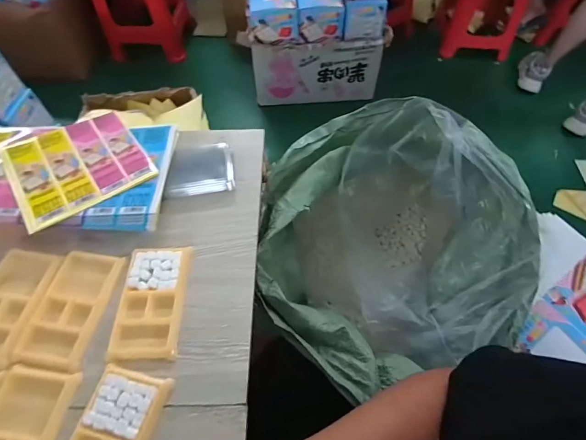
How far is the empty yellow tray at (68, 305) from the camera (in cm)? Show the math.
Edges: (92, 253), (42, 368)
Physical span: about 15.2 cm
Apparent span = sqrt((92 - 42)^2 + (368 - 253)^2) = 125 px
Focal length: about 340 px
Depth = focal length * physical span / apparent span = 340 * 15.2 / 125 = 41.3 cm
